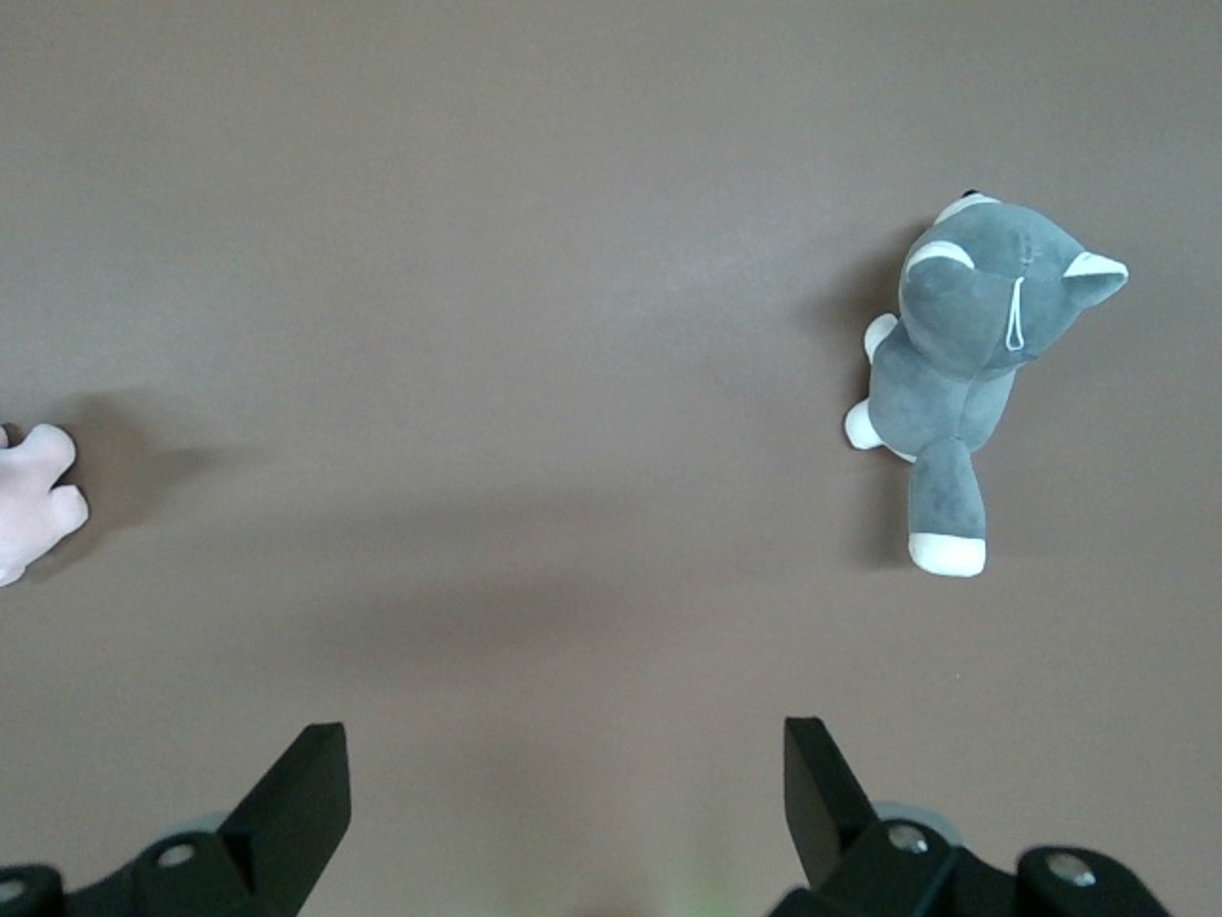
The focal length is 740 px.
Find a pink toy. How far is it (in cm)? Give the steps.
Location: (41, 511)
Edges: (43, 425), (43, 554)
Size in the image = 554 - 425 = 129 px
True size ≈ 11.0 cm
Distance = focal length * true size / size in the image = 740 * 11.0 / 129 = 63.1 cm
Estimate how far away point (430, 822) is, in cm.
68.5
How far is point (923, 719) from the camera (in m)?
0.660
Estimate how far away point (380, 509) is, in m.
0.645
